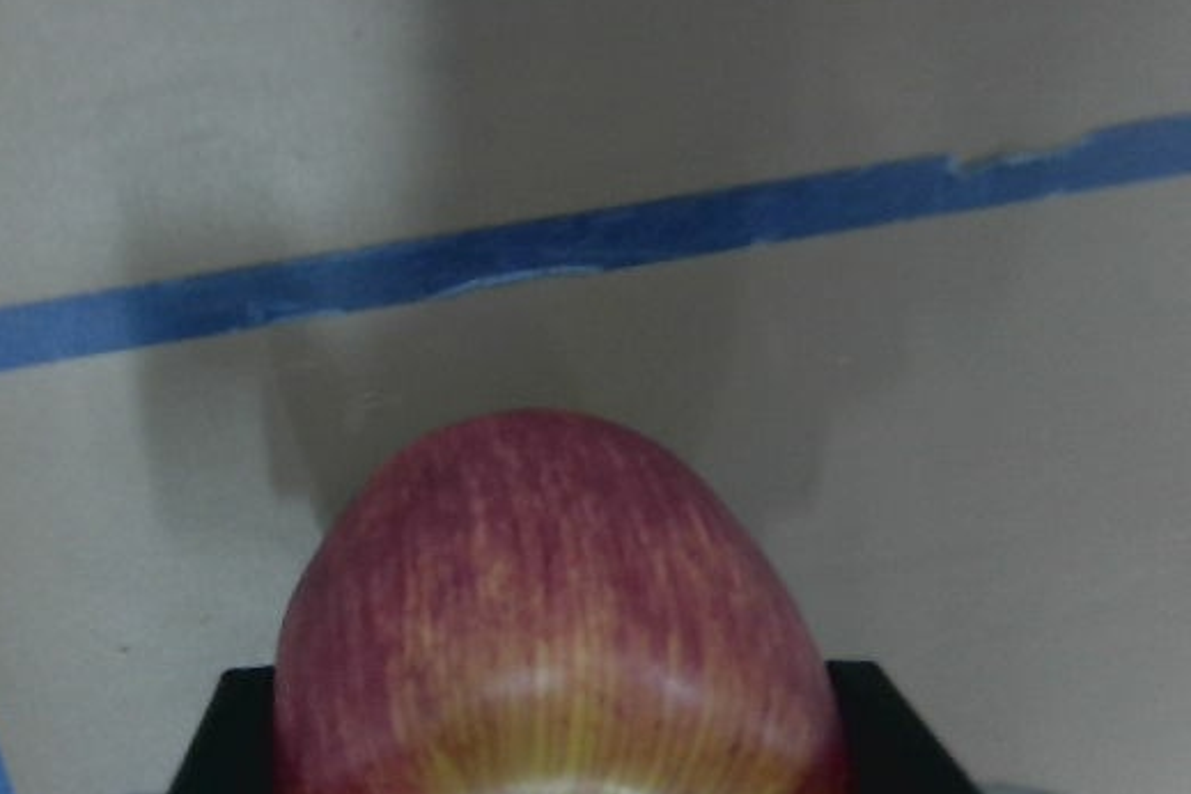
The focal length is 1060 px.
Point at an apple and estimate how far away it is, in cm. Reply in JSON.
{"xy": [551, 662], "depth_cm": 12.4}
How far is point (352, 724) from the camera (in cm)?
12.6
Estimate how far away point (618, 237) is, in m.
0.17
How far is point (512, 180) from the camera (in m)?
0.17
